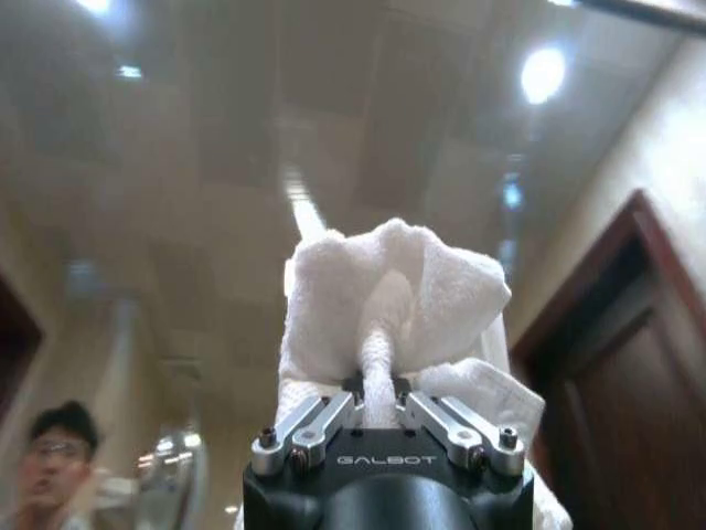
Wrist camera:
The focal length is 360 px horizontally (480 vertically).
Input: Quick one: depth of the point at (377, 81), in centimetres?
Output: I'd estimate 108.7 cm.
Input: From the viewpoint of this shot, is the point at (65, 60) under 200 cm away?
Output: yes
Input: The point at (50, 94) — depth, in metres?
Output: Depth: 1.077 m.
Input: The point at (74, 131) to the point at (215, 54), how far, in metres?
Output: Straight line: 0.541 m.
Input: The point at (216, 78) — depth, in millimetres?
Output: 1067 mm.
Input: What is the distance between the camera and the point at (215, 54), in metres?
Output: The point at (215, 54) sits about 1.026 m away.
